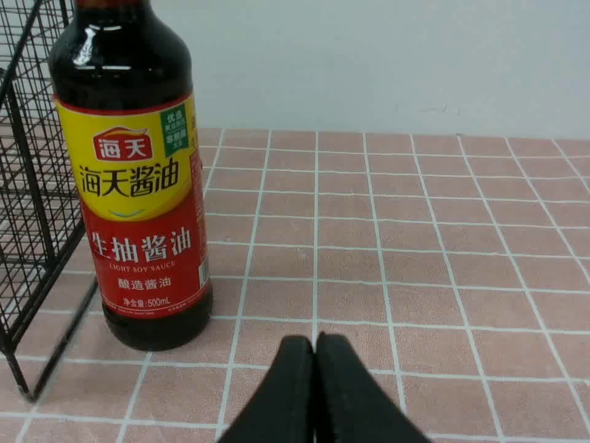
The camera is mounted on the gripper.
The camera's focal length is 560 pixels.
more remote of pixel (558, 393) and pixel (485, 136): Pixel (485, 136)
range pixel (244, 160) to pixel (108, 21): 0.313 m
sensor-to-pixel (108, 21) distance: 0.236 m
sensor-to-pixel (54, 219) distance: 0.434 m
pixel (244, 160) camera distance: 0.547 m
pixel (439, 74) vs pixel (417, 258) nearer camera: Pixel (417, 258)
